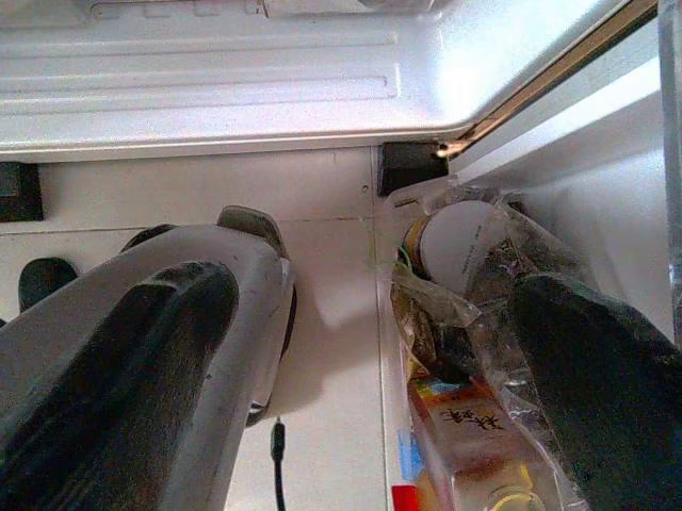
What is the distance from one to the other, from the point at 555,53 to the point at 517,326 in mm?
212

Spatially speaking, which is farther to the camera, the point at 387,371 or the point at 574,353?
the point at 387,371

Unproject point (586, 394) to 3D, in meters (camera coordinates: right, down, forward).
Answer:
(0.043, 0.025, 0.075)

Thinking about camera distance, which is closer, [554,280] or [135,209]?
[554,280]

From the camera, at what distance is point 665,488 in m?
0.062

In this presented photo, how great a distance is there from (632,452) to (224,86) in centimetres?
43.8

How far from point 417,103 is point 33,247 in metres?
0.499

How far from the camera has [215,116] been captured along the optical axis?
435 millimetres

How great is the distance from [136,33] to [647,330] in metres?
0.478

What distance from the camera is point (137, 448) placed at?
6.3cm

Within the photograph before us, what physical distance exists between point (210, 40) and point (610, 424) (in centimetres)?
45.2

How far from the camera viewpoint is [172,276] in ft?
0.276

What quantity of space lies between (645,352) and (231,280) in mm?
84

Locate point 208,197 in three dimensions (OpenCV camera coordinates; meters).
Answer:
(-0.164, -0.066, 0.542)

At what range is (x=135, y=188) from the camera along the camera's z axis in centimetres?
53.4

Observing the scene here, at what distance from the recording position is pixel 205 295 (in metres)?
0.087

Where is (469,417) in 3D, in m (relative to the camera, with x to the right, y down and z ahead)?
(0.091, 0.117, 0.301)

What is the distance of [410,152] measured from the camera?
0.509m

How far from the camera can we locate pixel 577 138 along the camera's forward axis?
227mm

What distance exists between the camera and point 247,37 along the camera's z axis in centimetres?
42.0

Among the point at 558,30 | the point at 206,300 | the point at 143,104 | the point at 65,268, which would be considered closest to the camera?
the point at 206,300

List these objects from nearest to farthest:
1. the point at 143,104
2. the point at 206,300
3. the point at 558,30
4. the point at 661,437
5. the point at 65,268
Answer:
1. the point at 661,437
2. the point at 206,300
3. the point at 558,30
4. the point at 143,104
5. the point at 65,268
